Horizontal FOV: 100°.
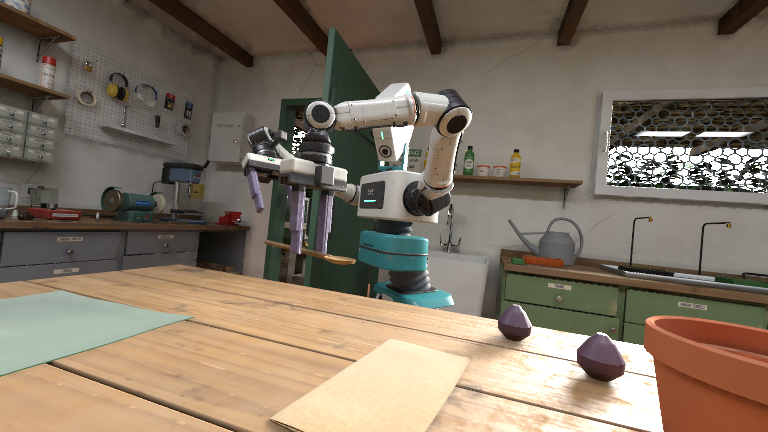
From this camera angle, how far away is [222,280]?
2.319 feet

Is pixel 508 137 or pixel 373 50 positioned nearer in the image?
pixel 508 137

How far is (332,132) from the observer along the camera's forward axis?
5.702ft

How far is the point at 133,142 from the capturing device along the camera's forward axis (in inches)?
99.46

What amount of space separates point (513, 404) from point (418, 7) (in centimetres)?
227.3

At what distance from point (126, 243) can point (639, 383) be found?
2.498 metres

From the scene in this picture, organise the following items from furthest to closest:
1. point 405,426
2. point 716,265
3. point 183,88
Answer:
point 183,88 → point 716,265 → point 405,426

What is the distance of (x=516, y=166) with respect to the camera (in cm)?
217.1

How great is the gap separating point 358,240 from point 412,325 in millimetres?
1771

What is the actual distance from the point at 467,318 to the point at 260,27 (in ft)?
9.405

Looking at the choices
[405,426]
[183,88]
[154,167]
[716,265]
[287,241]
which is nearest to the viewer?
[405,426]

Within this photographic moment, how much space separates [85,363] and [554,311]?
1.847 meters

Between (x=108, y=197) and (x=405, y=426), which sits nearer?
(x=405, y=426)

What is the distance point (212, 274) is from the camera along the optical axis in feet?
2.488

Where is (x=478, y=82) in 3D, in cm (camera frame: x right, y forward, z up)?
(71.6, 244.8, 101.2)

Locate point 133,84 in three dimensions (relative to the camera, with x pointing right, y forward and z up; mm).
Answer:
(-1931, 2490, 1014)

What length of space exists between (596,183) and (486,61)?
3.873ft

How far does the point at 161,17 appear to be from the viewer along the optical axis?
8.491 ft

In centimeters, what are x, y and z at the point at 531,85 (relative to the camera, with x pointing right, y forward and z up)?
(106.5, 233.2, 94.2)

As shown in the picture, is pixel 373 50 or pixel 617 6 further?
pixel 373 50

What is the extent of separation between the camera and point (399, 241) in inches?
42.24

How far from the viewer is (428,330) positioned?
1.650 feet

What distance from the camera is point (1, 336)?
1.127 ft
